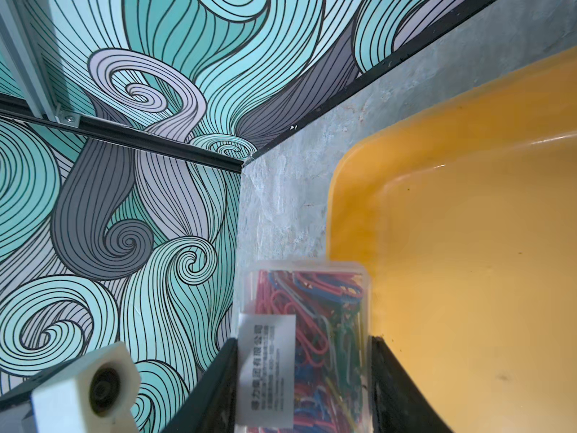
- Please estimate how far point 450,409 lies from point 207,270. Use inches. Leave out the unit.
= 23.0
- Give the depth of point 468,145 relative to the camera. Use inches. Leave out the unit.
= 7.9
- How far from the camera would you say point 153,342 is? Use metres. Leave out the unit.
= 0.585
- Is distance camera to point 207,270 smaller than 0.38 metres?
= No.
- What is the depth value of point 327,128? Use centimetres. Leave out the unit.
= 37.9
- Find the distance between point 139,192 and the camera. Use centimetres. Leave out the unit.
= 59.9
